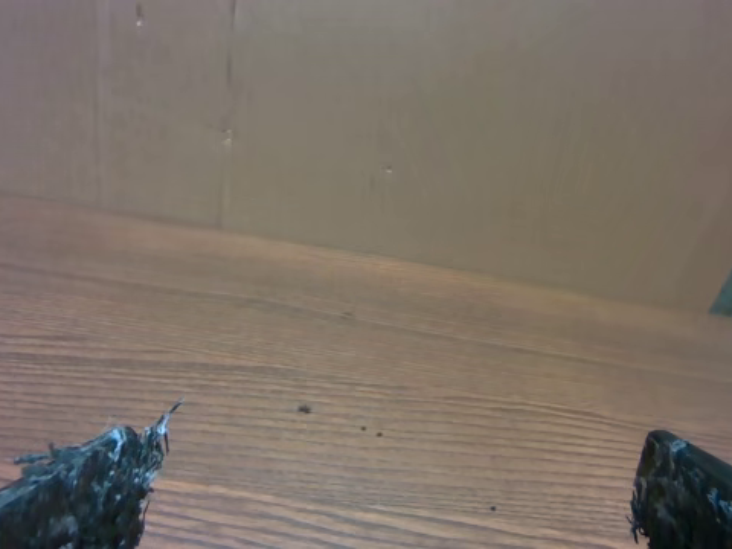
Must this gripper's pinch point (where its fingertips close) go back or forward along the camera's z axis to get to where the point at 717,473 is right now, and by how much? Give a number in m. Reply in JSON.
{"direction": "back", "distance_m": 0.024}

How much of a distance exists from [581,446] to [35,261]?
0.522 metres

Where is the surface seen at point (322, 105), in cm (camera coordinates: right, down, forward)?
(-4.9, -19.3, 57.0)

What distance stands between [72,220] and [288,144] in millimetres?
264

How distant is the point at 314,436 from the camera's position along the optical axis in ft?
1.131

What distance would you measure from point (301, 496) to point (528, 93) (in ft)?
1.569

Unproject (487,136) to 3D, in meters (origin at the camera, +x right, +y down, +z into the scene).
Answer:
(0.143, -0.163, 0.573)

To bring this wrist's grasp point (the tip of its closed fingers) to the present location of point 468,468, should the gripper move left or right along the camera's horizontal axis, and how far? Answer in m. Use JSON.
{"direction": "right", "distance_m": 0.065}

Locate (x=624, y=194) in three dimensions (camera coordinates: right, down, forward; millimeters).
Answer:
(322, -100, 592)

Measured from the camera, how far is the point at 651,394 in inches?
17.77

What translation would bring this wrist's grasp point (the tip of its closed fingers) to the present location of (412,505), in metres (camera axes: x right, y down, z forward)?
(0.023, 0.108, 0.210)

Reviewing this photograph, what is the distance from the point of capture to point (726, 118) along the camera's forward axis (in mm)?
548

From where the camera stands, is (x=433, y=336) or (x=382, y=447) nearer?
(x=382, y=447)

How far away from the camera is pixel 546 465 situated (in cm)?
34.8

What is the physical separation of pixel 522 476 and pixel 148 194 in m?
0.528

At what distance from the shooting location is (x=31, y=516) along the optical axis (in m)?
0.068

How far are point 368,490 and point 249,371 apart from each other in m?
0.140

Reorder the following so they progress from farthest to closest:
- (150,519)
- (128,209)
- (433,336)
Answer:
(128,209)
(433,336)
(150,519)

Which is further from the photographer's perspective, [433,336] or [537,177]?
[537,177]

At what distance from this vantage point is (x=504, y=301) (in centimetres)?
58.0

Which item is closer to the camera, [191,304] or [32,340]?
[32,340]

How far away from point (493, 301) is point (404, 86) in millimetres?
267

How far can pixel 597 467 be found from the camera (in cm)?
35.4

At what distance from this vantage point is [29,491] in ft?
0.226

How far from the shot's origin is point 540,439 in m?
0.373

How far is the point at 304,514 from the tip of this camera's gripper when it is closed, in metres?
0.226

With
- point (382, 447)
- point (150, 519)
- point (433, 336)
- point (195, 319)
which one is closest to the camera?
point (150, 519)
